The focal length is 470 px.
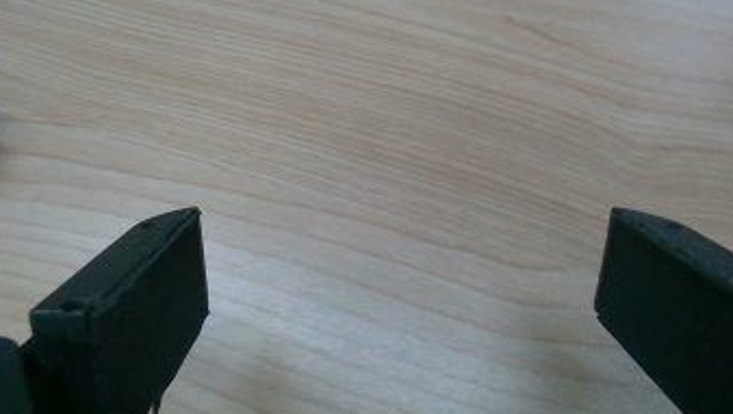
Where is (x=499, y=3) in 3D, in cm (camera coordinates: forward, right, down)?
(18.2, 5.2, -7.9)

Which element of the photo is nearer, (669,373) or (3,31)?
(669,373)

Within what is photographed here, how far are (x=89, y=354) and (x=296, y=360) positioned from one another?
0.064m

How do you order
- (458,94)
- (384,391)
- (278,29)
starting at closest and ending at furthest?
(384,391) < (458,94) < (278,29)

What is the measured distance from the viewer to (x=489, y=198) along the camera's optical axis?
138 mm

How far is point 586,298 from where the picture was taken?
4.79 inches

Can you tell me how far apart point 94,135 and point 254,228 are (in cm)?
7.1

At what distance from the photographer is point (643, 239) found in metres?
0.081

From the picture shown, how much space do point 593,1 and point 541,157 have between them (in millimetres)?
80

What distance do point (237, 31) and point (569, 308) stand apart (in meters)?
0.151

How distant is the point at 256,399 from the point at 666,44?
177 mm

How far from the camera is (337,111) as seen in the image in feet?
0.517

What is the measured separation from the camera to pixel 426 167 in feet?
0.473

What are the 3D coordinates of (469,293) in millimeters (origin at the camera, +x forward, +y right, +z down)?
(124, 27, 23)

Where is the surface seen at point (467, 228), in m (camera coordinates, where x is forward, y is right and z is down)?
(0.133, 0.028, 0.006)

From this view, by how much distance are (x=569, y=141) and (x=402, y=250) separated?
0.064 metres

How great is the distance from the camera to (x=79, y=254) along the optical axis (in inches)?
5.30

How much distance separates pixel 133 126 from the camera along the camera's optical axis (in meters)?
0.159

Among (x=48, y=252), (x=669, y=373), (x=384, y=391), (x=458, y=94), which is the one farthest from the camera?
(x=458, y=94)

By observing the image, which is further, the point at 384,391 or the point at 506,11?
the point at 506,11

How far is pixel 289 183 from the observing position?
0.144m

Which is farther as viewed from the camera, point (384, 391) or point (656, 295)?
point (384, 391)

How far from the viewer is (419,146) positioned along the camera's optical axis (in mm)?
149
